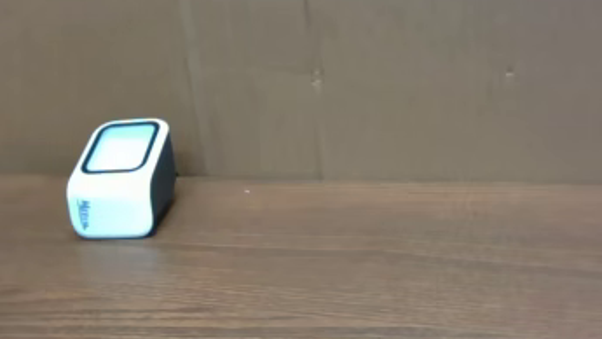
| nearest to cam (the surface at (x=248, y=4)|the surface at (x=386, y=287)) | The surface at (x=386, y=287) |
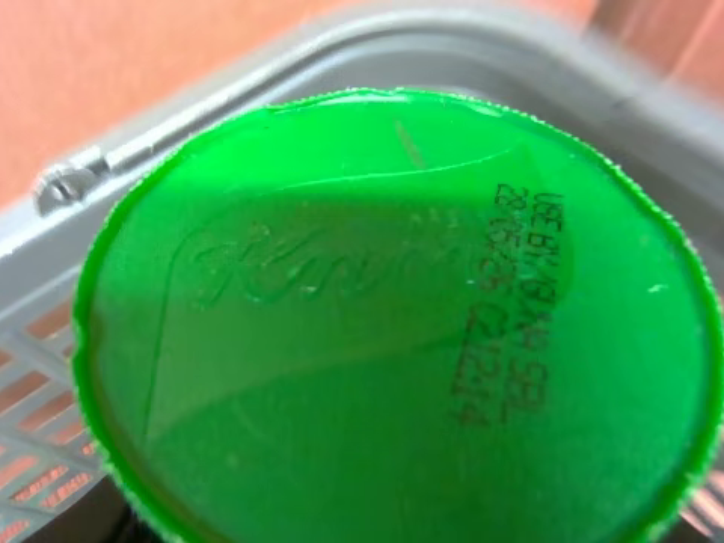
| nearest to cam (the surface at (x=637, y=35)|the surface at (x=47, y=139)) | The surface at (x=47, y=139) |
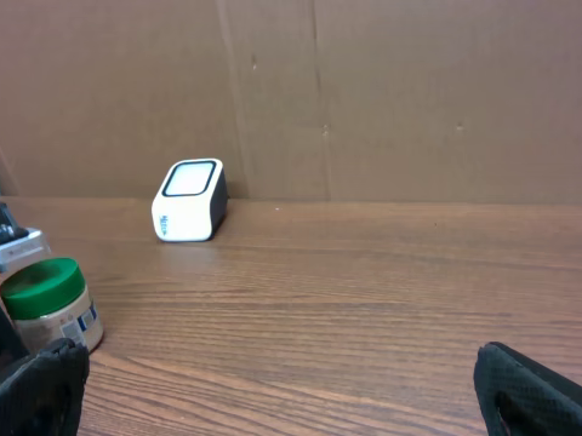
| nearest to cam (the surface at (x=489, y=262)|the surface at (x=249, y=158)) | The surface at (x=489, y=262) |
